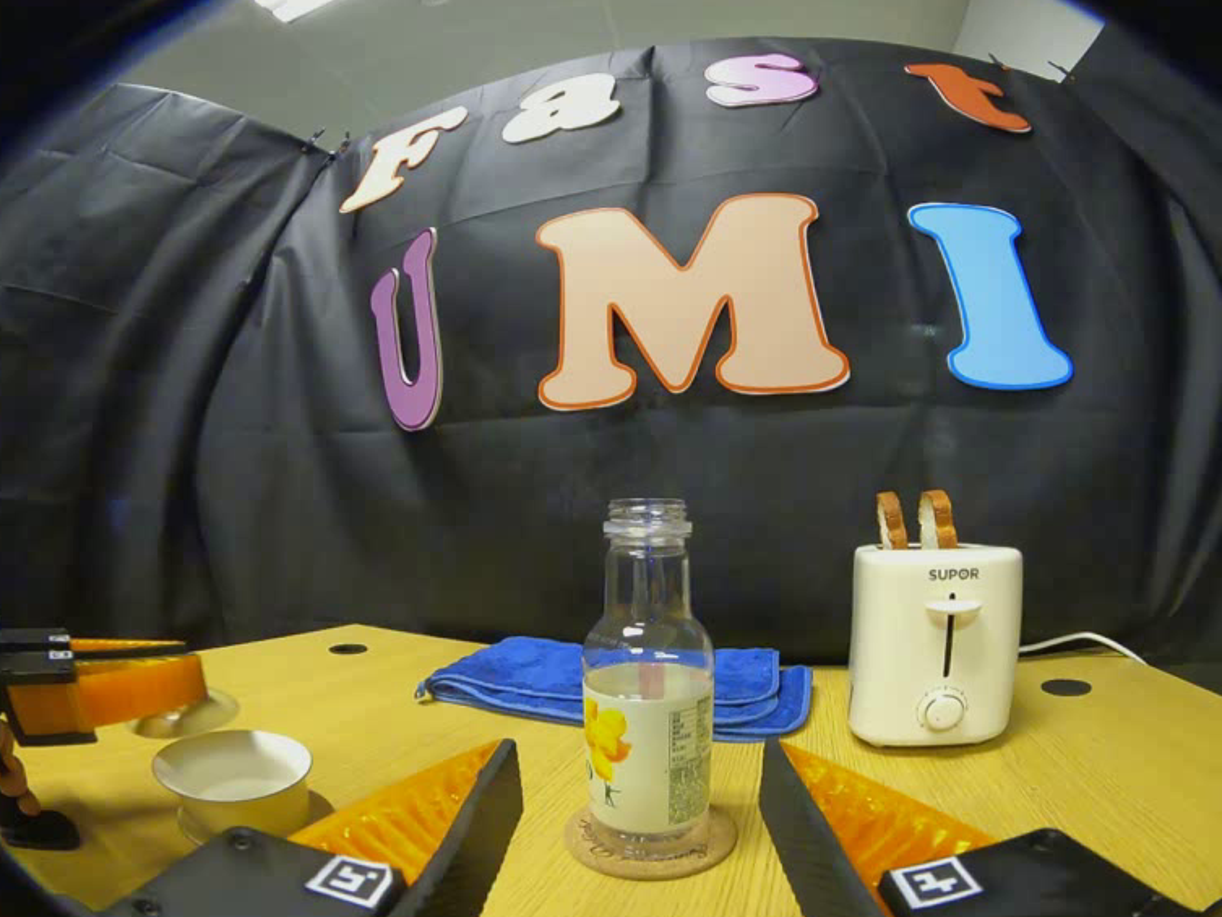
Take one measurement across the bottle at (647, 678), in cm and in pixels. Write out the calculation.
True size ≈ 5.7 cm
Edge pixels: (583, 678), (713, 678)
Size in pixels = 713 − 583 = 130 px
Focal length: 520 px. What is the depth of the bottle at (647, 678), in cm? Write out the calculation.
Depth = focal length × true size ÷ size in pixels = 520 × 5.7 ÷ 130 = 22.8 cm
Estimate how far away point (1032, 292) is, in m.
0.44
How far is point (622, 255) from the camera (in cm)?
58.6
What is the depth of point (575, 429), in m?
0.63
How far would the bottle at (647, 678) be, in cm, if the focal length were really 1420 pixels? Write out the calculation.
Depth = focal length × true size ÷ size in pixels = 1420 × 5.7 ÷ 130 = 62.3 cm
